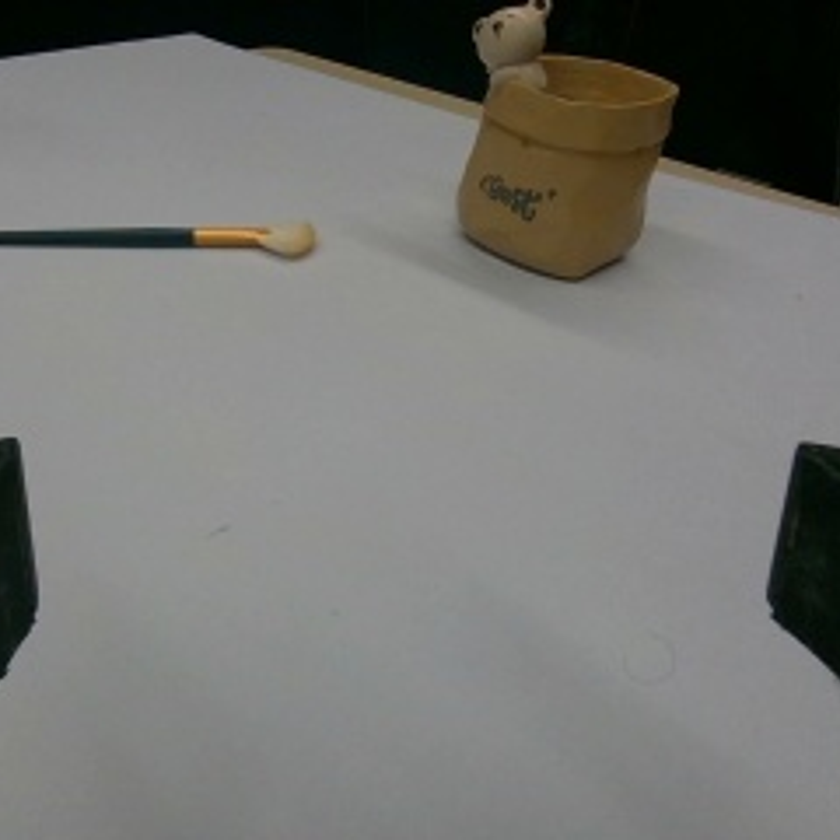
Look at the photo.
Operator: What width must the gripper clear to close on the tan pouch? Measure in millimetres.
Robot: About 74 mm
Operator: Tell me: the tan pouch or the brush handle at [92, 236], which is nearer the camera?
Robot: The tan pouch
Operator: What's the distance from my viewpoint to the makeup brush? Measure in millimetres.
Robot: About 347 mm
